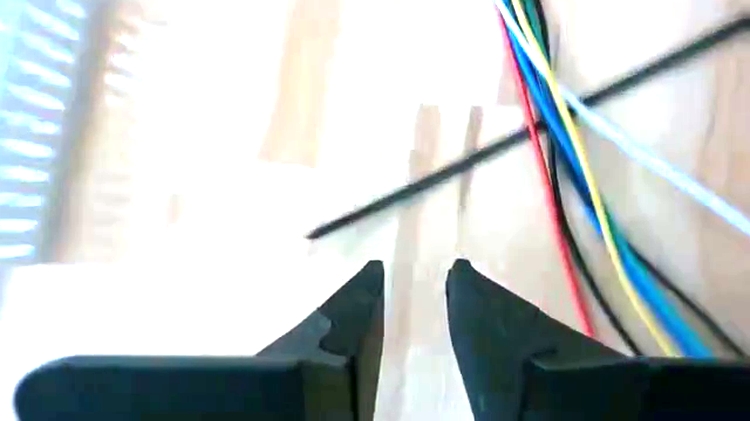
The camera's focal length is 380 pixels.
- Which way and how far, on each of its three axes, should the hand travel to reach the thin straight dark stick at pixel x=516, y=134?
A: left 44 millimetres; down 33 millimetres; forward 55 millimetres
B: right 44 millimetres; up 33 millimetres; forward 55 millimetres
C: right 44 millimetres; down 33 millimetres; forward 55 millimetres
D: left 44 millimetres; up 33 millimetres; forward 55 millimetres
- B
